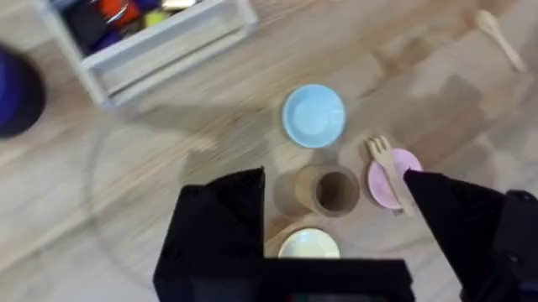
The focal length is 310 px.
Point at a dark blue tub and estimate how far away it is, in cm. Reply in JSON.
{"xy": [15, 92], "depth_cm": 27.3}
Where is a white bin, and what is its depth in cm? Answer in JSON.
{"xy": [151, 33], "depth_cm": 30.9}
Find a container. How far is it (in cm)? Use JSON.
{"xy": [327, 190], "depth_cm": 37.1}
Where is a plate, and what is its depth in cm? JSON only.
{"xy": [388, 186], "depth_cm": 40.1}
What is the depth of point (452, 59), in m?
0.426
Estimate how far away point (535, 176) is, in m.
0.454
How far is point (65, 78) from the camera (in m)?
0.332
